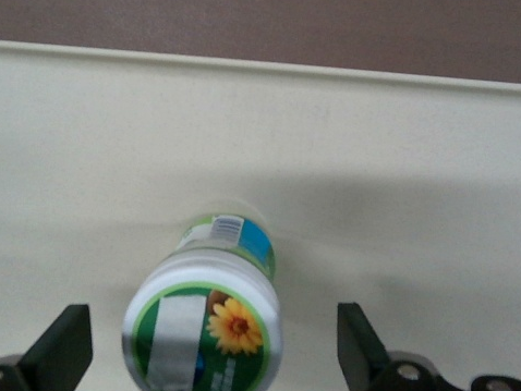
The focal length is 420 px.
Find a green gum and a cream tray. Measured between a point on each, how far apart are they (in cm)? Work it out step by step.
Green gum: pixel (204, 335), depth ≈ 14.2 cm
Cream tray: pixel (20, 151), depth ≈ 22.6 cm
Difference in the image plane ≈ 12.6 cm
Depth difference = 22.6 − 14.2 = 8.4 cm
Straight-line distance = √(difference in the image plane² + depth difference²) = √(12.6² + 8.4²) = 15.1 cm
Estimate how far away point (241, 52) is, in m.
0.215
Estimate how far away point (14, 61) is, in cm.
22.1
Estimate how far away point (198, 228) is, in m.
0.210
